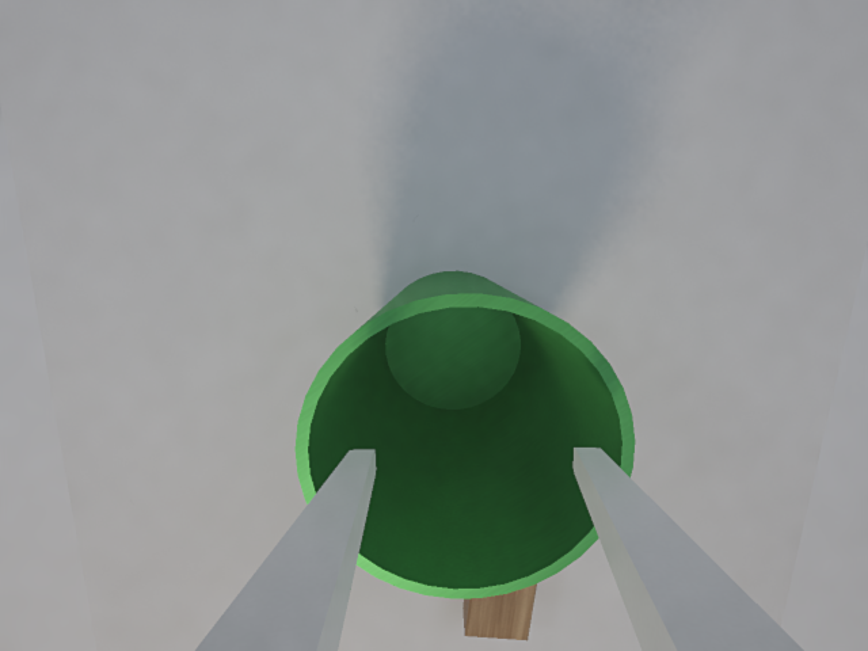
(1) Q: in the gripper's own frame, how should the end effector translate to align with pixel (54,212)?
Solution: left: 14.4 cm, up: 4.6 cm
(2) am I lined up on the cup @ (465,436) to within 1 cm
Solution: no
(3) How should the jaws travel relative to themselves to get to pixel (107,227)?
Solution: left: 12.6 cm, up: 4.1 cm, forward: 9.2 cm
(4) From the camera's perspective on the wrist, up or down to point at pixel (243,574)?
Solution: down
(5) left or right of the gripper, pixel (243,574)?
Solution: left
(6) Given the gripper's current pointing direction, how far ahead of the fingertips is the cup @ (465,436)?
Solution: 7.5 cm
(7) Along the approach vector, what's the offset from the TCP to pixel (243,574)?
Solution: 9.6 cm
